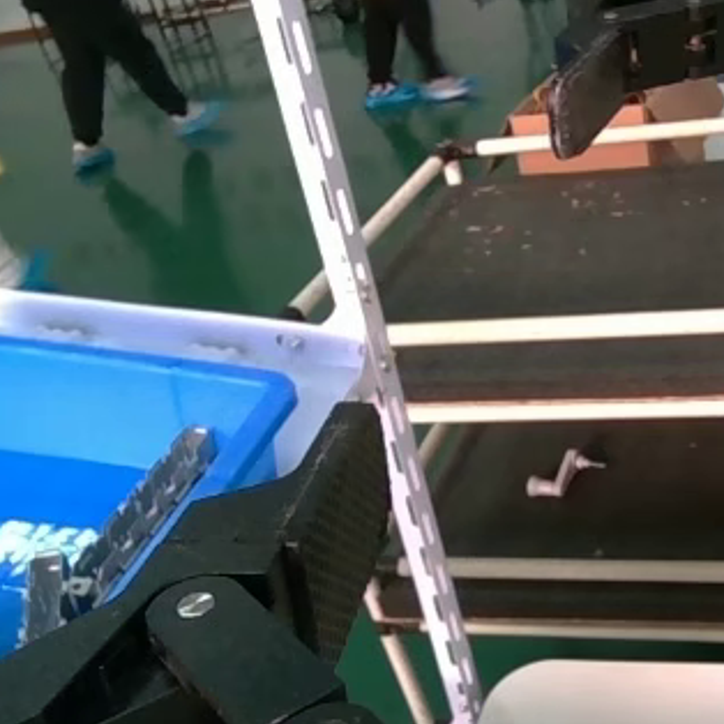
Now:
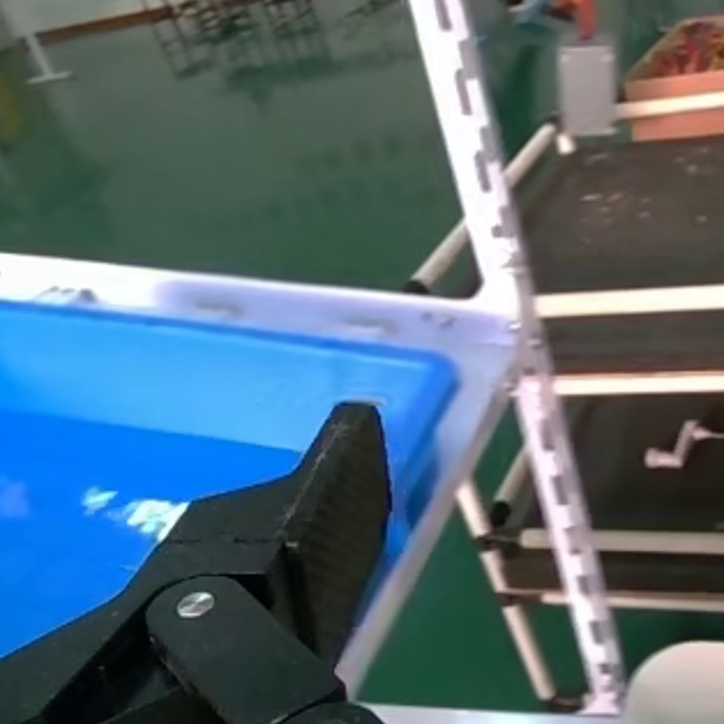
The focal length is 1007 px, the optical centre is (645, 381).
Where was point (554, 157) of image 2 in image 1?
[440, 189]
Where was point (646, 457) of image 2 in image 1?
[527, 486]
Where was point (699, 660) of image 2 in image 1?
[553, 678]
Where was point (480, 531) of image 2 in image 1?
hidden
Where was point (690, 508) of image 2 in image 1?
[568, 536]
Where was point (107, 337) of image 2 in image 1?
out of view
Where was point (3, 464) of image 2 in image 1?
out of view
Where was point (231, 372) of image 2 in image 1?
[70, 391]
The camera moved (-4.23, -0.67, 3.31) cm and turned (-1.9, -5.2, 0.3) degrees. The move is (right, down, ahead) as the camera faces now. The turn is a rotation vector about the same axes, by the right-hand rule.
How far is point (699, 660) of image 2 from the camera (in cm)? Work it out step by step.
Same point in image 1: (553, 678)
Lens distortion: small
Corrected for the turn = (553, 678) rotated by (1.9, 5.2, -0.3) degrees = (647, 641)
Parallax in x = 647 - 699 = -52 px
Pixels from centre = 647 - 645 = 2 px
Depth = (focal length * move right - pixels from centre * move ahead) / parallax = (1007 * (-4.23) - 2 * 3.31) / (-52) = (-4259.61 - 6.62) / (-52) = -4266.23 / (-52) = 82.0 cm
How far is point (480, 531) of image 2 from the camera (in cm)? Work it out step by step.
Same point in image 1: hidden, so can't triangulate
Depth ~ 154.9 cm
